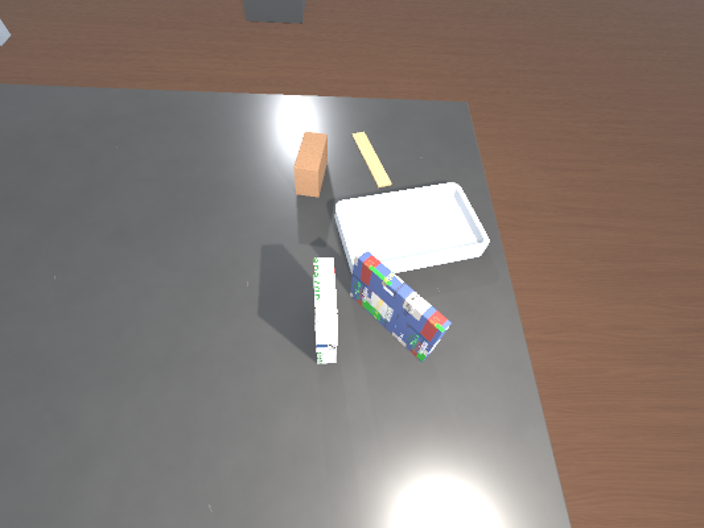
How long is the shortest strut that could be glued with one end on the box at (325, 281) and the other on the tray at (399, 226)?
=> 4.9 centimetres
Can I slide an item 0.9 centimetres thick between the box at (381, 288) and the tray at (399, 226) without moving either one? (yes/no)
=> yes
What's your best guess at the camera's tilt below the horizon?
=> 57 degrees
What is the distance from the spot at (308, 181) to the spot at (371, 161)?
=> 13.4 centimetres
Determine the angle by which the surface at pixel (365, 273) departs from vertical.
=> 1 degree
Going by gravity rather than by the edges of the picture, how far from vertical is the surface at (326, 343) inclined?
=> 0 degrees
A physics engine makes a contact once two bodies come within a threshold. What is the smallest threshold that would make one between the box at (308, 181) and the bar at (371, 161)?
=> 6.3 centimetres
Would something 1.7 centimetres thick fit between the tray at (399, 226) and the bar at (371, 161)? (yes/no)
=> yes
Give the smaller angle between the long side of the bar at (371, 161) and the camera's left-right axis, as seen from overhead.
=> 71 degrees
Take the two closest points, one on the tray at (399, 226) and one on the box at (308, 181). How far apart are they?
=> 4.3 centimetres
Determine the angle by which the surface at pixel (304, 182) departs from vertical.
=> 0 degrees
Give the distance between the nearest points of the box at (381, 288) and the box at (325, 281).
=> 2.6 centimetres
